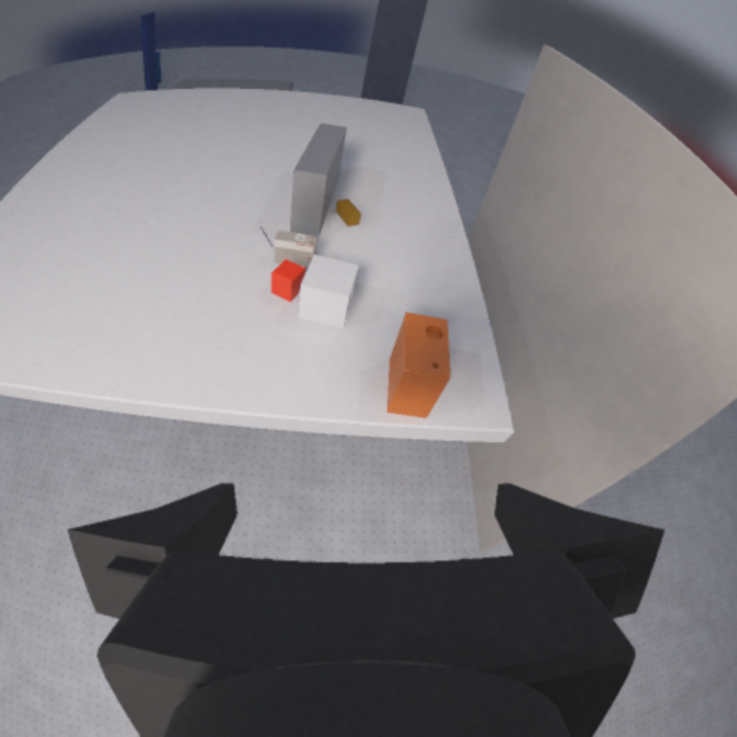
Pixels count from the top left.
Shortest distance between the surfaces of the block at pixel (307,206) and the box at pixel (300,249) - 4.9 cm
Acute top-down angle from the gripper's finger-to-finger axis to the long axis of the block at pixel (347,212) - 61 deg
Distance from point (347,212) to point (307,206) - 7.2 cm
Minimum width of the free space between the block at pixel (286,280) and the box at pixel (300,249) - 2.6 cm
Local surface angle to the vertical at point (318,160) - 90 deg
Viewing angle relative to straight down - 36 deg
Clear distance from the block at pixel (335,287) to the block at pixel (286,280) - 0.7 cm
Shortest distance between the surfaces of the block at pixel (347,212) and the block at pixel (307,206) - 1.1 cm
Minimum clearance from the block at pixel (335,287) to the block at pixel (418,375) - 6.3 cm
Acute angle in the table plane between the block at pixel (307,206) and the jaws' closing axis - 84 deg
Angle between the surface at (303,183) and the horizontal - 90 deg
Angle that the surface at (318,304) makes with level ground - 90 deg
